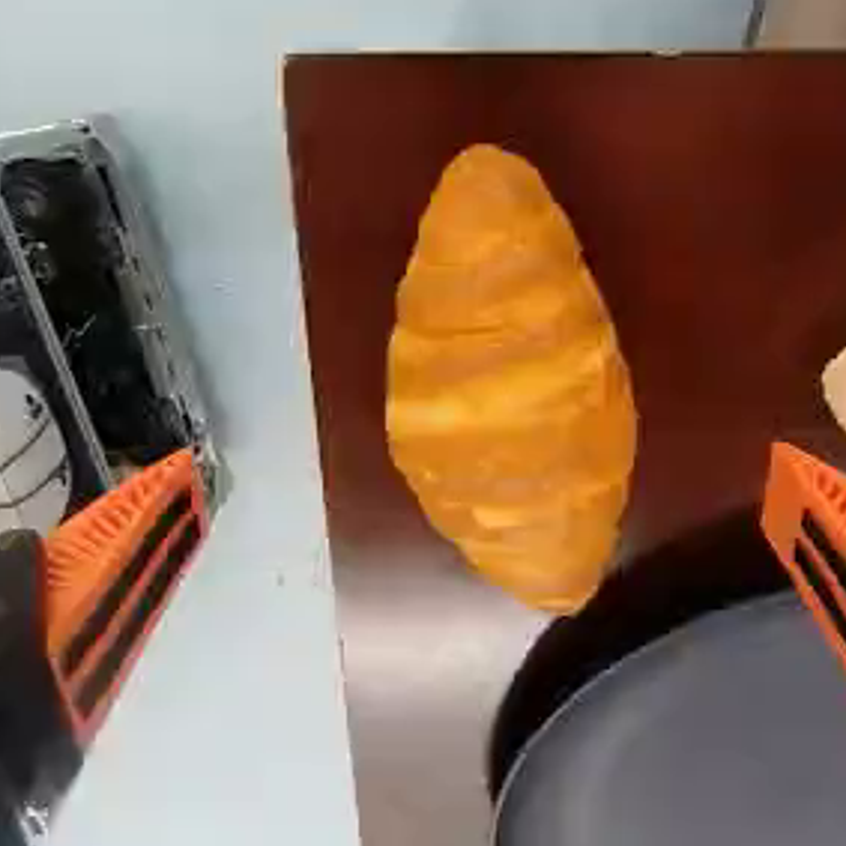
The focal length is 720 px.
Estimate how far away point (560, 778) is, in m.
0.273
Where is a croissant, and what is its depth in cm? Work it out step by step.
Pixel: (515, 372)
Edge pixels: (385, 372), (627, 382)
Span in the image = √((627 - 385)² + (382 - 372)²) = 242 px
Real span ≈ 6.3 cm
Distance from the camera = focal length × real span / span in the image = 720 × 6.3 / 242 = 18.7 cm
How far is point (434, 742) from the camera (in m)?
0.275
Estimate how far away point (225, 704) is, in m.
1.303
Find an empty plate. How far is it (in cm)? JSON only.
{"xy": [739, 808], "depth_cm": 28.5}
